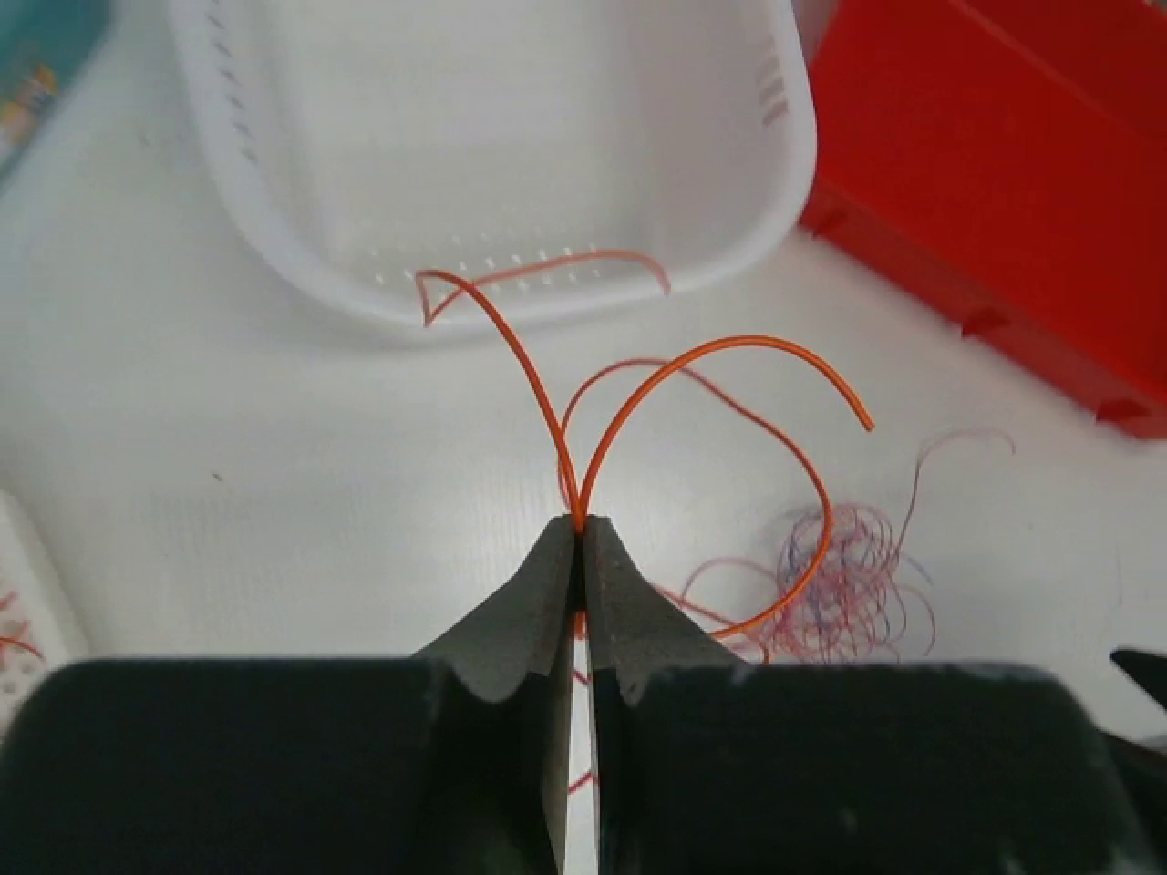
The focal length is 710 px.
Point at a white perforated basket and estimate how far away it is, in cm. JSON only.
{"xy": [391, 137], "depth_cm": 45.7}
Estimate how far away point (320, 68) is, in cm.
44.9
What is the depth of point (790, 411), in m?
0.505
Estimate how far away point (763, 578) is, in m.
0.489
